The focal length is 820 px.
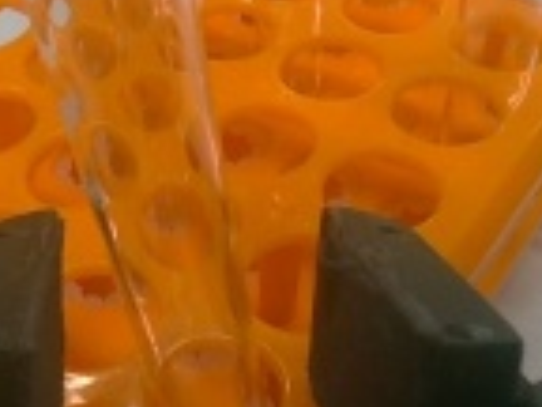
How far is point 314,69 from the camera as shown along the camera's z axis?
0.162 m

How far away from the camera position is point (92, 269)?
122mm

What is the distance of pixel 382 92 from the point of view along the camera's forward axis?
152 mm

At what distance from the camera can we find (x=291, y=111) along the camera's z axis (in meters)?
0.148

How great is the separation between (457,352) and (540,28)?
0.095m

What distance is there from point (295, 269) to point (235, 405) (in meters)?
0.028

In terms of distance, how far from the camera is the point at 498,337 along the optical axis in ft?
0.243

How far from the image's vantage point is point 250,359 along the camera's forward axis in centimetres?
10.7

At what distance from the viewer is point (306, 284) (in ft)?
0.422

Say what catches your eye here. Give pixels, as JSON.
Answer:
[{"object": "upright glass tube", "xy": [144, 118]}]

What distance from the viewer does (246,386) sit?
108 mm

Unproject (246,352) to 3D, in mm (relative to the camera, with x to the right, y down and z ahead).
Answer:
(-3, 20, 107)

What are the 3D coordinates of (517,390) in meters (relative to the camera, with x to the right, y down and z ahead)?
(0.021, 0.017, 0.075)
